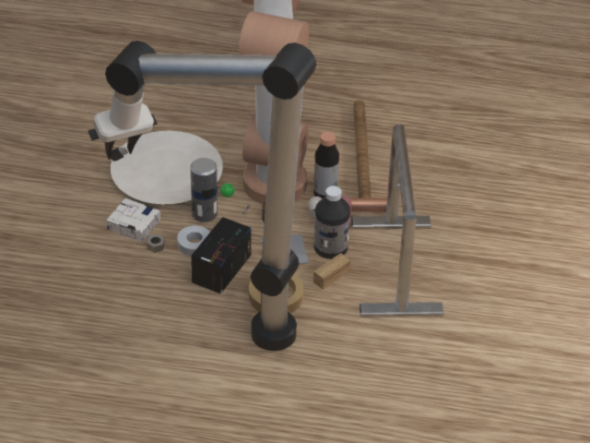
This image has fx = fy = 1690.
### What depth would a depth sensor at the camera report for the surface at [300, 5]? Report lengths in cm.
398 cm

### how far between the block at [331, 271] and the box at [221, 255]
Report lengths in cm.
22 cm

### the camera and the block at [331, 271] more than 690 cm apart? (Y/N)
N

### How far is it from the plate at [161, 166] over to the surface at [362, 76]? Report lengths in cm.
54 cm

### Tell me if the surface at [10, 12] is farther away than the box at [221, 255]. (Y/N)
Y

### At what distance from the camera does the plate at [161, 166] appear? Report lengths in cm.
354 cm

